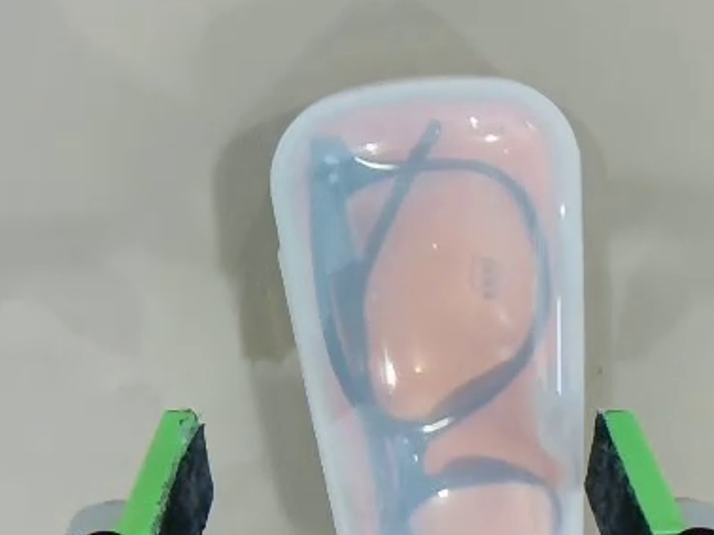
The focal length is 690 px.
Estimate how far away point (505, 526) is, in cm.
17.4
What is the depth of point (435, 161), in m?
0.146
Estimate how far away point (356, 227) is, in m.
0.149
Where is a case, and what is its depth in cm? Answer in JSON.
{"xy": [431, 356], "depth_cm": 15.9}
